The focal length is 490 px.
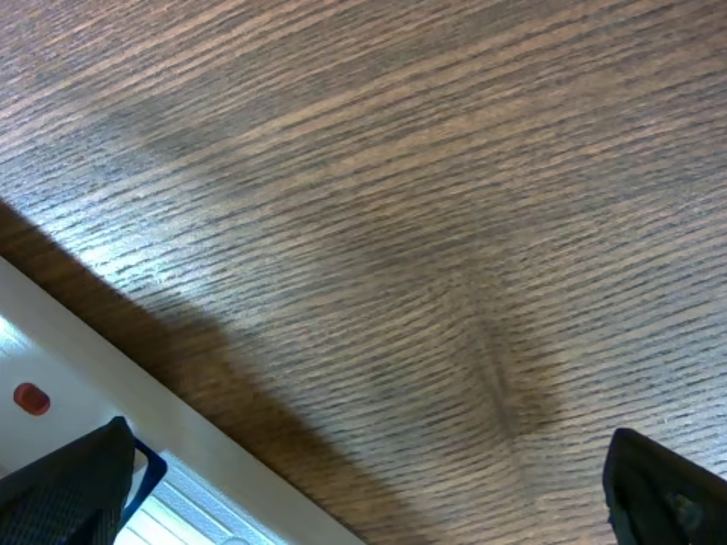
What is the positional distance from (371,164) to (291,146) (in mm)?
18

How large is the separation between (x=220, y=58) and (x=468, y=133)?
0.06 metres

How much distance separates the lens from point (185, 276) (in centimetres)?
11.3

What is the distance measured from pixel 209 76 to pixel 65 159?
0.04 metres

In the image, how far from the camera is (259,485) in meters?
0.11

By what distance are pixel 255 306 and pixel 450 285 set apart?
0.145 feet

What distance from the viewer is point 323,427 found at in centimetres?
11.4

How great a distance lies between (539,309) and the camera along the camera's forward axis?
105 millimetres

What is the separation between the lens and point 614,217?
101 mm

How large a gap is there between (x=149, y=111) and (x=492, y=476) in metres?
0.11

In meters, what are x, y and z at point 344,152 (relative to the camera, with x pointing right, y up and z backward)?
(-0.004, 0.026, -0.106)

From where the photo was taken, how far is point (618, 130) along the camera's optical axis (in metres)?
0.10

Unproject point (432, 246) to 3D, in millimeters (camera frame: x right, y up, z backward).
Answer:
(15, 6, -106)

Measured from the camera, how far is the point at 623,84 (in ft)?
0.32

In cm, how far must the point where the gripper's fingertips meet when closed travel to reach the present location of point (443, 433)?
2.4

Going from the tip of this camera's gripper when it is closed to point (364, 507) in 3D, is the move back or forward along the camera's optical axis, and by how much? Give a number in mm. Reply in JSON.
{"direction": "forward", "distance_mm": 21}

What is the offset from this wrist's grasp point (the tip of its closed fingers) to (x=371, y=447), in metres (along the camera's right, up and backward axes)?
(0.001, -0.006, -0.019)

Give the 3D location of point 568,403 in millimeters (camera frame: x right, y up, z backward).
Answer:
(45, -29, -107)

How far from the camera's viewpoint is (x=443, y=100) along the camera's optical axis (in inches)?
4.02

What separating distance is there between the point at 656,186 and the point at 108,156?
11.9cm

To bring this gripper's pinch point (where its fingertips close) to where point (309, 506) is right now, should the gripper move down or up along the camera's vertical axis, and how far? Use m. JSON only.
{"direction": "down", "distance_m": 0.020}

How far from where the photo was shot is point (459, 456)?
111 mm
